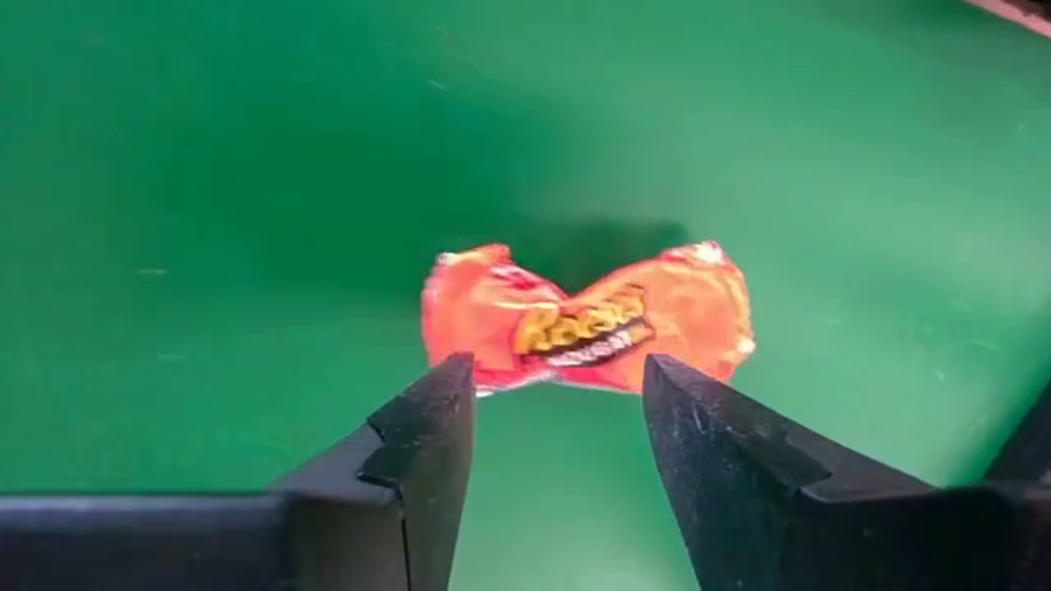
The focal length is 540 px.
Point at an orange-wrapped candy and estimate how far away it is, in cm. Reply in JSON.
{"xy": [665, 306], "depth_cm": 12.1}
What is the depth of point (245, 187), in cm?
10.7
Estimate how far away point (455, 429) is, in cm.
8.3
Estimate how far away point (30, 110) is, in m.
0.093
